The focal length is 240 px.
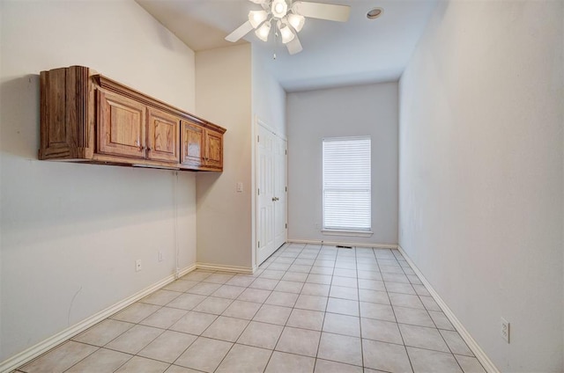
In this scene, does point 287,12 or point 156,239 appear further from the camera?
point 156,239

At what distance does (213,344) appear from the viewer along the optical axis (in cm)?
189

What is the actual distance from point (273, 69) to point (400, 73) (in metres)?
2.21

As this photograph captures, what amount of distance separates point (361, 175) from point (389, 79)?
183 centimetres

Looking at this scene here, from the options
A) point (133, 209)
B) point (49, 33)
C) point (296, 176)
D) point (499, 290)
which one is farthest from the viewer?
point (296, 176)

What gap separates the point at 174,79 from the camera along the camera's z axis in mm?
3098

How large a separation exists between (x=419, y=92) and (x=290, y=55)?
1.85 meters

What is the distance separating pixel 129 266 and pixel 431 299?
10.4 feet

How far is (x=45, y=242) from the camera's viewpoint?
1.80 metres

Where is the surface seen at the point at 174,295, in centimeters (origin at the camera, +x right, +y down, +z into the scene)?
(-119, 121, 271)

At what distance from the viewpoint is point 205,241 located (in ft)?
11.4

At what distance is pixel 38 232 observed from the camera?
1.76m

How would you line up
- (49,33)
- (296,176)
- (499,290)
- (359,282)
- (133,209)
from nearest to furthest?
1. (499,290)
2. (49,33)
3. (133,209)
4. (359,282)
5. (296,176)

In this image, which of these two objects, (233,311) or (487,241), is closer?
(487,241)

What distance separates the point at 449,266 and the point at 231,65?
11.4 ft

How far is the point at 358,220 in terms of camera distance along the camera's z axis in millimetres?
4812

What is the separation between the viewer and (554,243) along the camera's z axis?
3.72ft

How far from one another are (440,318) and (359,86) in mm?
4054

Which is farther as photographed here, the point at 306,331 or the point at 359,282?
the point at 359,282

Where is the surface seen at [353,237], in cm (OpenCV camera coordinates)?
(142, 102, 481)

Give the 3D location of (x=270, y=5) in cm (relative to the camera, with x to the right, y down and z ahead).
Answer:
(-10, -151, 203)

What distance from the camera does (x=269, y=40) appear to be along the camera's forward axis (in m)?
3.20

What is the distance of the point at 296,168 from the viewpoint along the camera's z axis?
5109 millimetres
